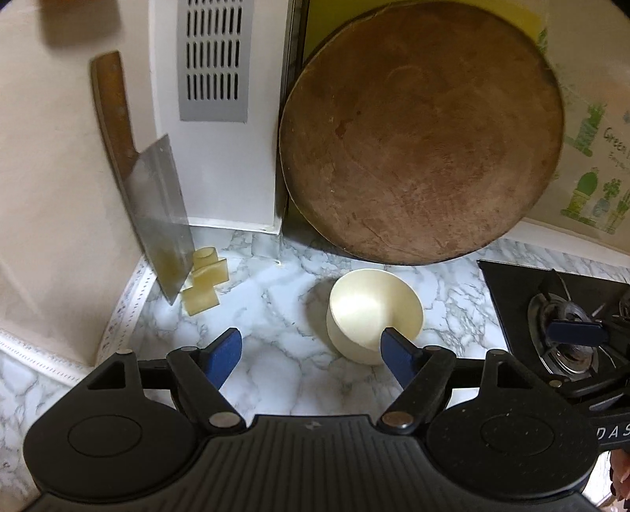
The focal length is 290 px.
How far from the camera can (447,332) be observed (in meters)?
0.379

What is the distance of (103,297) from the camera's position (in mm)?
235

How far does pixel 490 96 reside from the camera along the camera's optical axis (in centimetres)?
24.3

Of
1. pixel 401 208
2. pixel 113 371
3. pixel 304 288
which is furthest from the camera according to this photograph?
pixel 304 288

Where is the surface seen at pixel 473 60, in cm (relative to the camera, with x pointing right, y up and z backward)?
(16.7, 20.8, -21.6)

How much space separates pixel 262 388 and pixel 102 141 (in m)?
0.298

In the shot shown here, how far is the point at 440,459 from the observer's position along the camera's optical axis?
4.5 centimetres

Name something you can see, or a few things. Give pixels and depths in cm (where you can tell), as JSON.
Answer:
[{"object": "marble counter", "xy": [268, 299], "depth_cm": 38.7}, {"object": "round wooden board", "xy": [421, 138], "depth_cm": 29.3}, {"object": "stove", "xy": [567, 315]}, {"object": "cream bowl", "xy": [374, 313], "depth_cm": 38.8}]

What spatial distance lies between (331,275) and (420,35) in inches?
13.16

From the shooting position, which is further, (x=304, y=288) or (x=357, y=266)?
(x=357, y=266)

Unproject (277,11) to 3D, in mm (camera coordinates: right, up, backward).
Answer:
(-33, 241, -205)

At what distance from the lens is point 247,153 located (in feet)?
1.057

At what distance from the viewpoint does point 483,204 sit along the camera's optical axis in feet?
1.185

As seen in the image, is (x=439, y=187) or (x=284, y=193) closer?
(x=439, y=187)

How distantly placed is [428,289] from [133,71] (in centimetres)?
48.2

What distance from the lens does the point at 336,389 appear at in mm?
311

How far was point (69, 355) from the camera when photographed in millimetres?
193

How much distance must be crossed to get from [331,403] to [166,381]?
0.823 ft
